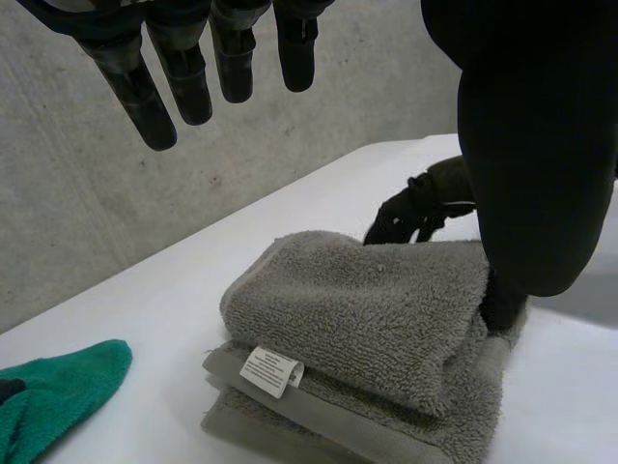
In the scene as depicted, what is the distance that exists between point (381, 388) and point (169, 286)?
39.3 centimetres

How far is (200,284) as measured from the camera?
489 mm

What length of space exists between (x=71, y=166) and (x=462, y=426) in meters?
0.627

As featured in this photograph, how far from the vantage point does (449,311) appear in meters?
0.206

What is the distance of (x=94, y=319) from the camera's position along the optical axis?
491mm

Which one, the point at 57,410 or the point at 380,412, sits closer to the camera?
the point at 380,412

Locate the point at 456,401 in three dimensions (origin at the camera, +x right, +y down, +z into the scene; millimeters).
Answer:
(75, 85, 193)

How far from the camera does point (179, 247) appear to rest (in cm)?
66.6

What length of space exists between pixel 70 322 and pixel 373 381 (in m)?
0.478

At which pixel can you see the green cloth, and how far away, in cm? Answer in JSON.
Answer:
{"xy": [58, 396], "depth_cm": 30.3}

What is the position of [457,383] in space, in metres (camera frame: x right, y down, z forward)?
(0.077, 0.077, 0.197)

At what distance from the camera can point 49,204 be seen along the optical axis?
1.870 feet

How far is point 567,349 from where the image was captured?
0.799ft

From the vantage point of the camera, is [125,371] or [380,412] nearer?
[380,412]

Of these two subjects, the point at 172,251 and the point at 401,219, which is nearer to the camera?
the point at 401,219

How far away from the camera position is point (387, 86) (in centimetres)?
101.6

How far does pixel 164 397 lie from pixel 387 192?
1.388 feet

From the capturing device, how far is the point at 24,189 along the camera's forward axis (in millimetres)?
548

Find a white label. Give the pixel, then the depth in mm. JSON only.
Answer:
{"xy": [271, 369], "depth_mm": 232}
